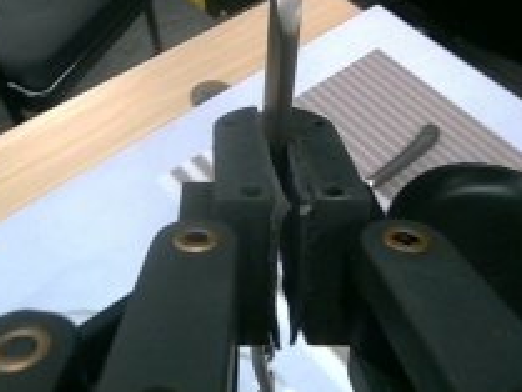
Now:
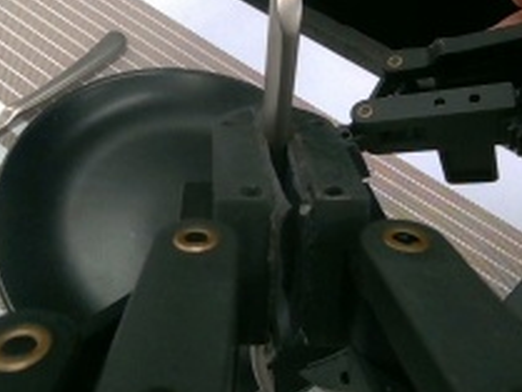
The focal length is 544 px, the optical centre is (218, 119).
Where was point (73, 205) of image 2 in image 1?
hidden
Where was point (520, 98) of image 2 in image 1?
moved
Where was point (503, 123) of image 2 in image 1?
moved
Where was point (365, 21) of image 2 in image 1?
out of view
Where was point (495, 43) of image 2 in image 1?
moved
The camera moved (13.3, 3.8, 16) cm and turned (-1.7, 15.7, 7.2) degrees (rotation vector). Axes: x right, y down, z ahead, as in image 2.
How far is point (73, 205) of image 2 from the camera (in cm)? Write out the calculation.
In image 1: hidden, so can't triangulate
Depth by eye ≈ 29.8 cm
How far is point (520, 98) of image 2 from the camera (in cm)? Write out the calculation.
In image 1: it moved, so can't triangulate
Depth by eye ≈ 16.5 cm
